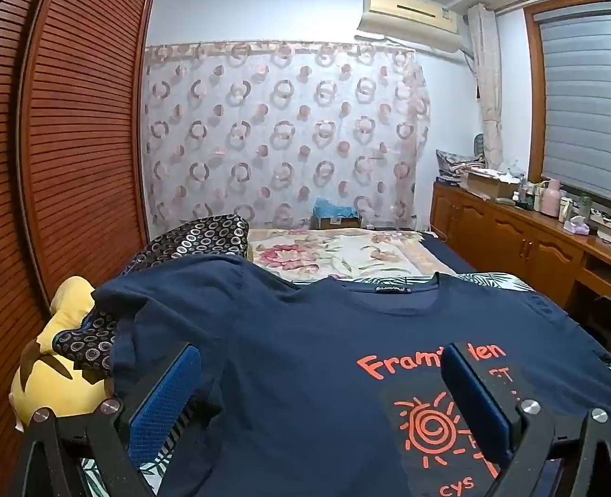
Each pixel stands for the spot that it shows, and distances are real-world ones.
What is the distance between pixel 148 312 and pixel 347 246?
1.197 m

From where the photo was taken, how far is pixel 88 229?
0.755m

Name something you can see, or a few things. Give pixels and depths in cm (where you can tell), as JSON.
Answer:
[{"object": "dark circle-patterned cloth", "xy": [88, 338], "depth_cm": 22.3}, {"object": "yellow cushion", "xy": [65, 372]}]

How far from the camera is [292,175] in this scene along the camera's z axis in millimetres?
2137

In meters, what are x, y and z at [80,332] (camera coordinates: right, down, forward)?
(-0.244, 0.085, 0.231)

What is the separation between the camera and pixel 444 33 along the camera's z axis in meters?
1.650

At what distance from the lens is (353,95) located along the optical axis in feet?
6.462

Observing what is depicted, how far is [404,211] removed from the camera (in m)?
2.285

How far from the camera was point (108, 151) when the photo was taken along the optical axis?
2.807 feet

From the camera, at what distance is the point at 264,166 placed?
2090 mm

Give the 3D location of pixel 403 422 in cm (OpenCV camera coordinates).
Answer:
(8.7, 15.5, 21.4)

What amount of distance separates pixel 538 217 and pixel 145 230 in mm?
2179

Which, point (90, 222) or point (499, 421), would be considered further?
point (90, 222)

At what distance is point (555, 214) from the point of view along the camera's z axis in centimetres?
130.8

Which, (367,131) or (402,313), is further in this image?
(367,131)

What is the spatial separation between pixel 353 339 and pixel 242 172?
1.956m

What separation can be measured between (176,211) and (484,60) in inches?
109.74

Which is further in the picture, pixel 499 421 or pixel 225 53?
pixel 225 53
